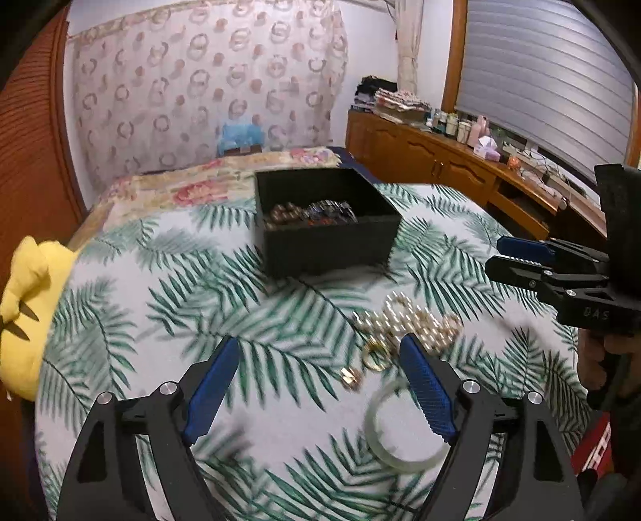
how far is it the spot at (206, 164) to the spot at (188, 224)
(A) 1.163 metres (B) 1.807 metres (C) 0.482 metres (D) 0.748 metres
A
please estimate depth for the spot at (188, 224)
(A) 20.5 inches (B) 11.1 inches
B
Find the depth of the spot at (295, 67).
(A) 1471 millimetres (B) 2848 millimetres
A
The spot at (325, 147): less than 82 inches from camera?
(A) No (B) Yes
B
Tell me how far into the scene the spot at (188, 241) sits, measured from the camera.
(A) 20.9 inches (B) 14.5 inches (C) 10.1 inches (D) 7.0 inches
C
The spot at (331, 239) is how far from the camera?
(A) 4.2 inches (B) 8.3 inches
B
